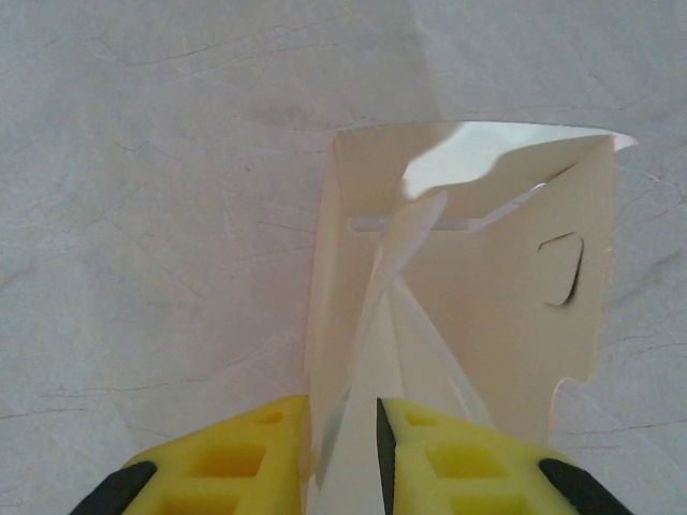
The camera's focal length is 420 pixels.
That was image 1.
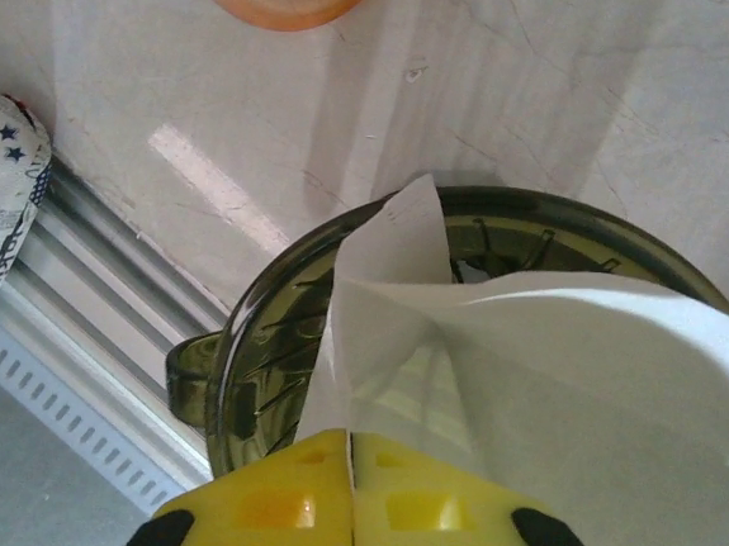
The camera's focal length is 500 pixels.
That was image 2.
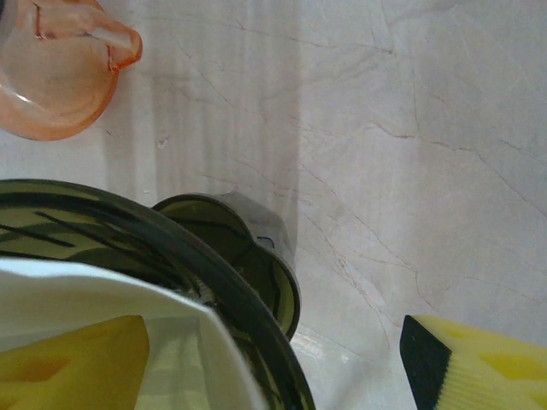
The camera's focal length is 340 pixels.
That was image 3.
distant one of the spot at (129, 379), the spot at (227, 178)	The spot at (227, 178).
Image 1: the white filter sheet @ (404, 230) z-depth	17.5 centimeters.
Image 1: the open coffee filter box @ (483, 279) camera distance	17.0 centimeters.
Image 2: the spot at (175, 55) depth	25.1 centimeters.
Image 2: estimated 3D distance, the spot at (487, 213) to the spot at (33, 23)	28.9 centimeters.
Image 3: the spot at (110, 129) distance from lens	23.1 centimeters.
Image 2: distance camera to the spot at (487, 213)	8.6 centimeters.
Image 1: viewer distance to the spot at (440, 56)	18.8 centimeters.
